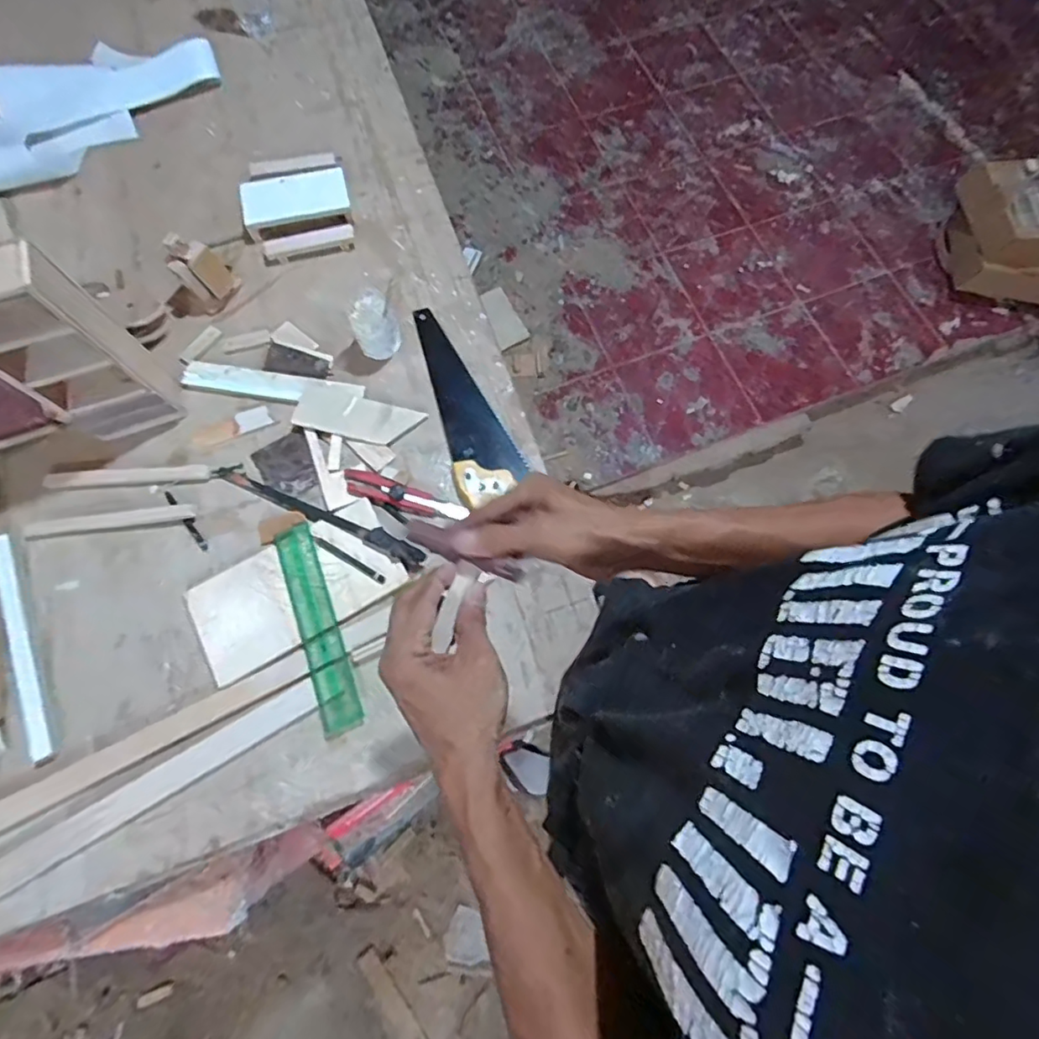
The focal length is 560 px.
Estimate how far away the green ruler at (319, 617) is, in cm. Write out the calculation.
Edges: (293, 528), (346, 732)
True span across the view ≈ 26.0 cm
Span in pixels = √((346 − 293)² + (732 − 528)²) = 211 px
Depth = focal length × true span ÷ span in pixels = 560 × 26.0 ÷ 211 = 69.0 cm
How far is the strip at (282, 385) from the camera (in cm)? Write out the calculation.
Edges: (184, 365), (363, 393)
True span across the view ≈ 26.3 cm
Span in pixels = √((363 − 184)² + (393 − 365)²) = 181 px
Depth = focal length × true span ÷ span in pixels = 560 × 26.3 ÷ 181 = 81.4 cm
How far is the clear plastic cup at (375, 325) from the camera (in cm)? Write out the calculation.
Edges: (361, 293), (390, 360)
True span across the view ≈ 10.7 cm
Span in pixels = √((390 − 361)² + (360 − 293)²) = 73 px
Depth = focal length × true span ÷ span in pixels = 560 × 10.7 ÷ 73 = 82.1 cm
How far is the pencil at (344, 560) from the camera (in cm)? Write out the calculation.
Edges: (312, 538), (385, 582)
True span across the view ≈ 10.8 cm
Span in pixels = √((385 − 312)² + (582 − 538)²) = 85 px
Depth = focal length × true span ÷ span in pixels = 560 × 10.8 ÷ 85 = 71.2 cm
